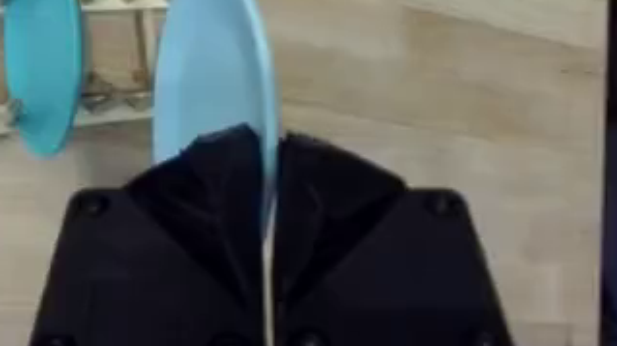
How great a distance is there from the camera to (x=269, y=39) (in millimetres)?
477

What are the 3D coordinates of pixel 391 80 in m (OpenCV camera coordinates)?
(0.061, -0.069, 0.521)

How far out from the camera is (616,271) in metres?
1.125

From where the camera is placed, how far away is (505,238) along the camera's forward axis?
567mm

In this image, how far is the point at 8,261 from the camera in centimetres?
40.0

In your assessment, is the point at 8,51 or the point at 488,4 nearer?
the point at 8,51

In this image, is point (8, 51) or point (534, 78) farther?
point (534, 78)

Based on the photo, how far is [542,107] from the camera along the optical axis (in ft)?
1.927

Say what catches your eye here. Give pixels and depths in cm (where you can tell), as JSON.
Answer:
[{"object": "darker teal plate", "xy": [41, 43], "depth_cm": 34.3}, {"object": "light blue plate", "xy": [213, 58]}, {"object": "small wooden dish rack", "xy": [117, 51], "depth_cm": 42.7}]

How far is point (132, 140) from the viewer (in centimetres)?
43.3

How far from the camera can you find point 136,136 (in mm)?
433

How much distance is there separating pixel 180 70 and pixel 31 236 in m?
0.220

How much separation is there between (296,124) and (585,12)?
29.5cm

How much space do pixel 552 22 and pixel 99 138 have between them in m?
0.386

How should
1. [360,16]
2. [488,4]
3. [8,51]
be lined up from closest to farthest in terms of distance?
[8,51]
[360,16]
[488,4]

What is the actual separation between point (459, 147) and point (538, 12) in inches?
5.60

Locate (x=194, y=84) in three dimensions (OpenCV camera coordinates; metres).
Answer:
(-0.038, -0.029, 0.230)

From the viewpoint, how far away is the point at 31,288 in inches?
16.01
